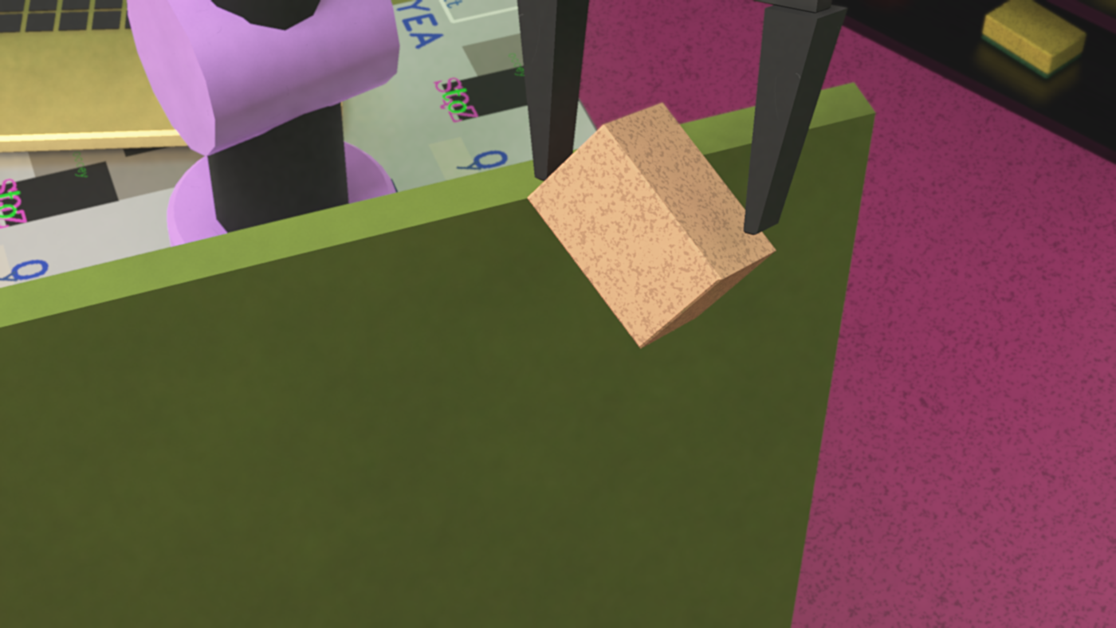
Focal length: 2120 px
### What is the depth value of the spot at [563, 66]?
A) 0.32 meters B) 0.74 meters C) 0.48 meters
B

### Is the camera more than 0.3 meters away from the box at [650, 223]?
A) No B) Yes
B

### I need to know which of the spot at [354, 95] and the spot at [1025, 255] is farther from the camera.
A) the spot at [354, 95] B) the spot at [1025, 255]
B

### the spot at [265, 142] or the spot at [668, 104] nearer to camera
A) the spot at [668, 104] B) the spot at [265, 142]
B

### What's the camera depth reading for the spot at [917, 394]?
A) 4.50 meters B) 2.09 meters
B

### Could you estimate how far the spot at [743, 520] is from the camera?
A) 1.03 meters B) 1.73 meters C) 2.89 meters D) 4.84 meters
A

